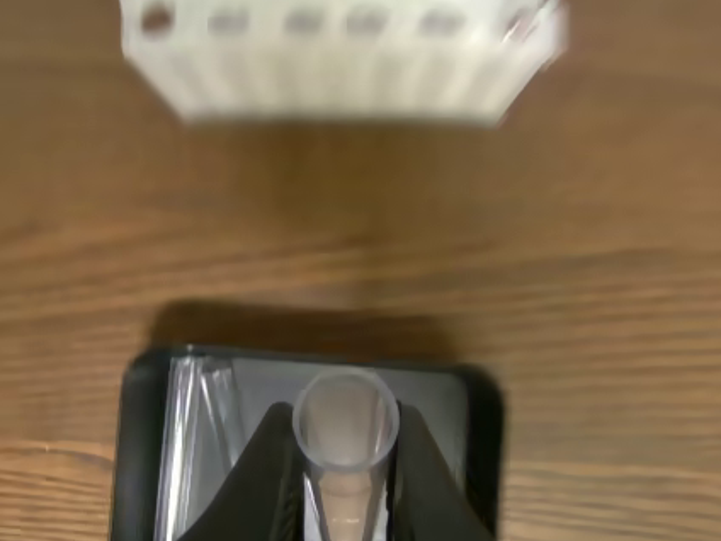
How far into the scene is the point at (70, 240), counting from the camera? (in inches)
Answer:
12 in
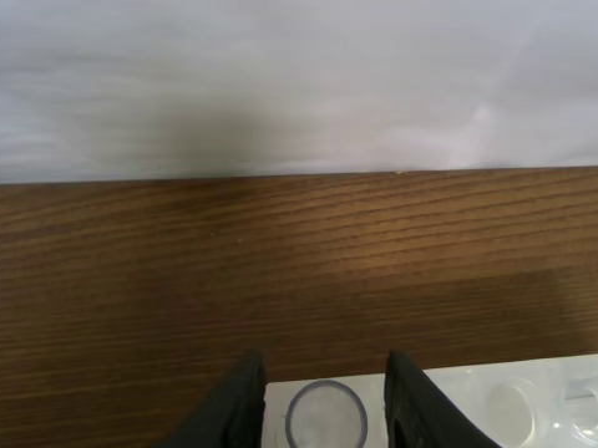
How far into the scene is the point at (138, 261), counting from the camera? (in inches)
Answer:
9 in
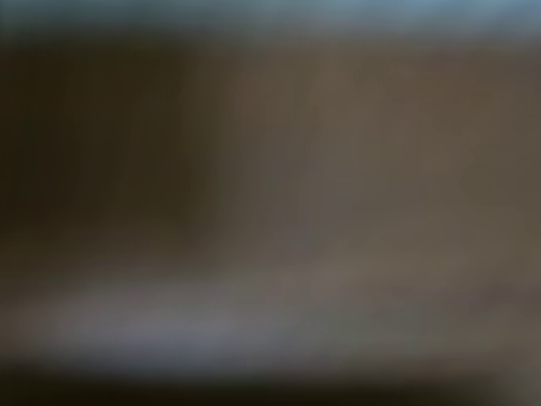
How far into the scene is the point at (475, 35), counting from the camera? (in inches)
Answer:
10 in
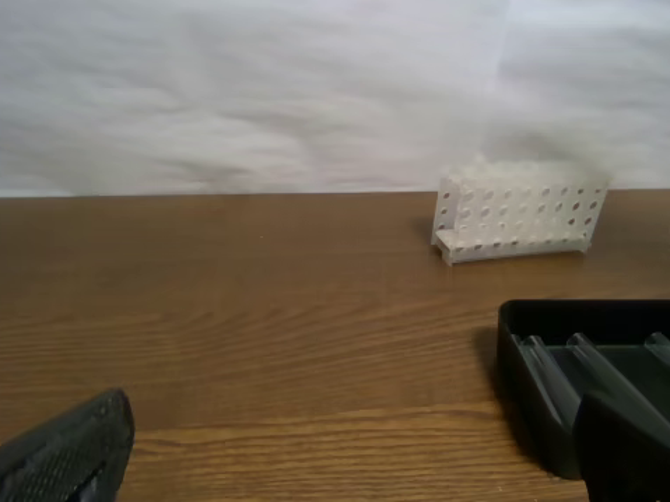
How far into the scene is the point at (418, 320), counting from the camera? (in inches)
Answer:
16 in
